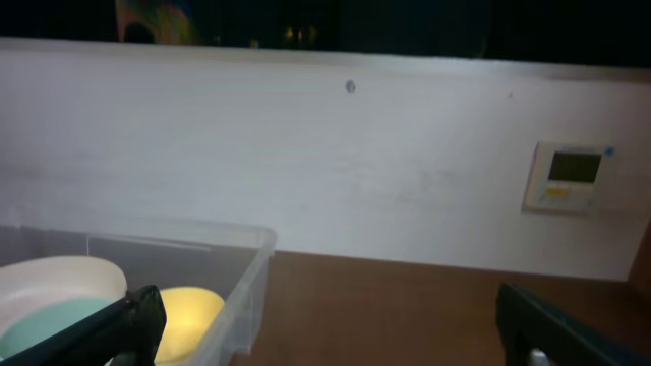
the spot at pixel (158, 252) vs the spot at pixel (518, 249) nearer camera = the spot at pixel (158, 252)
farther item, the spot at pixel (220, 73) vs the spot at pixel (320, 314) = the spot at pixel (220, 73)
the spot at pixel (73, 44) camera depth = 61.0cm
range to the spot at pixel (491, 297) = 55.2cm
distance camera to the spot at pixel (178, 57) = 59.7cm
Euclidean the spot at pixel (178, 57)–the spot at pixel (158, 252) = 35.2cm
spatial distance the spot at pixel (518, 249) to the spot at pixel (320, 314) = 40.3cm
